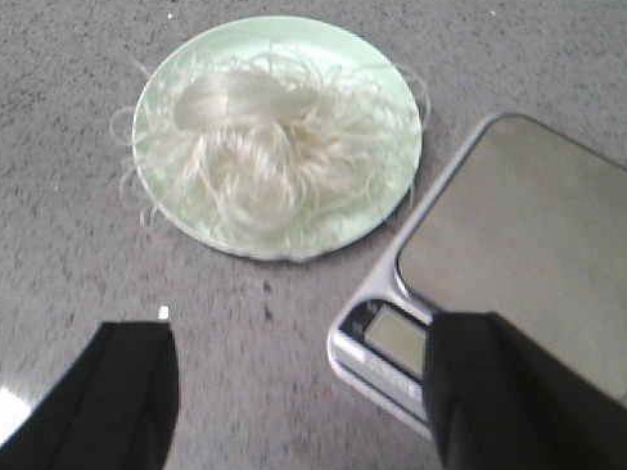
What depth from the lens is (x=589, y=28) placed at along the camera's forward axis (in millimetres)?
477

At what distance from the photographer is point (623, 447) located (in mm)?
75

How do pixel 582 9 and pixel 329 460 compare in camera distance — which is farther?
pixel 582 9

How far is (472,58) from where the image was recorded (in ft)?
1.501

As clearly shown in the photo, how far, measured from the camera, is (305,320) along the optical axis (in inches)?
14.66

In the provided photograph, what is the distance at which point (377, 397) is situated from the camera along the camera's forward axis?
340 millimetres

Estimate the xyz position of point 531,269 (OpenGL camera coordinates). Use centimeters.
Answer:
(11.9, -1.8, -35.5)

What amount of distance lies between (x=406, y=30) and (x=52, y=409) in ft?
1.413

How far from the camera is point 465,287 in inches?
13.73

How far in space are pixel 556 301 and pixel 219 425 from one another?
19.2 centimetres

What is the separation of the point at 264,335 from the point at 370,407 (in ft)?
0.231

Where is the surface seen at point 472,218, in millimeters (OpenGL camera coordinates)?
(90, 9, -364)

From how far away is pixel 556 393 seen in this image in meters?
0.085

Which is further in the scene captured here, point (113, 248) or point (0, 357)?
point (113, 248)

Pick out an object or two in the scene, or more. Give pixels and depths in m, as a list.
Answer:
- vermicelli (266, 144): 0.334 m
- scale (535, 260): 0.357 m

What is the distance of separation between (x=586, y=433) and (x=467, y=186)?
30.5 cm

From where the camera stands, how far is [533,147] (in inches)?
15.16
